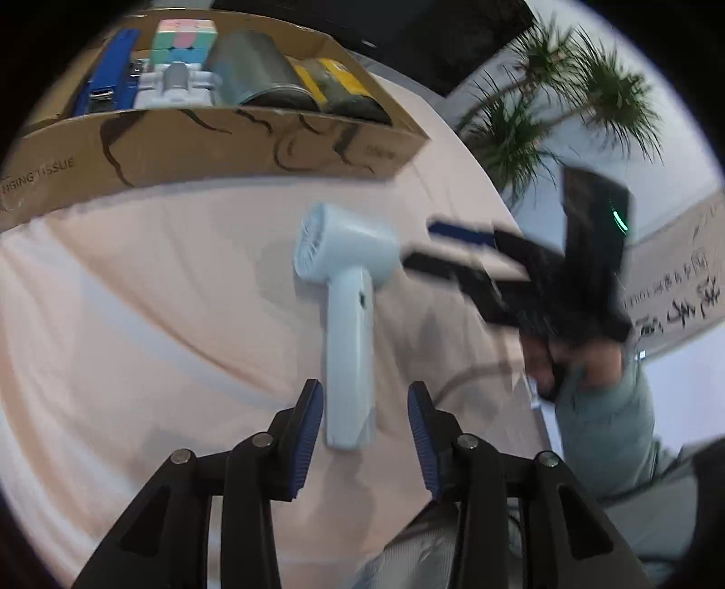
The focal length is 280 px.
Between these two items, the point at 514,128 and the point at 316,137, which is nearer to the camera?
the point at 316,137

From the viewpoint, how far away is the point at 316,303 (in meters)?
0.215

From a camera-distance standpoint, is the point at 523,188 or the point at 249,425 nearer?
the point at 249,425

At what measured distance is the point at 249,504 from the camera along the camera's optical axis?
0.163ft

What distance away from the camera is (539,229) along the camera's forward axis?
1.307 meters

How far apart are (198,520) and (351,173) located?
0.321m

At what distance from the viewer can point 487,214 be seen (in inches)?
19.75

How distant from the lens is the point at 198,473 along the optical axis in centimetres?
6.0

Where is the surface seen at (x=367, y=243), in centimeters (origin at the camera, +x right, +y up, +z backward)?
(0.3, 4.6, -19.4)

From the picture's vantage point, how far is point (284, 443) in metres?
0.077

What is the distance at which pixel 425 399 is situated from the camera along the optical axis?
10.3 centimetres

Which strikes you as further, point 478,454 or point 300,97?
point 300,97

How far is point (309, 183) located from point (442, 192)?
254 mm

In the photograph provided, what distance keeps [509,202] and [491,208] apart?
3.099ft

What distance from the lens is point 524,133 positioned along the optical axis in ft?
3.115

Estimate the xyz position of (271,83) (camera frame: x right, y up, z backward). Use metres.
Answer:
(-0.073, 0.180, -0.160)

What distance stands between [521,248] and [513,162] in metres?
1.229
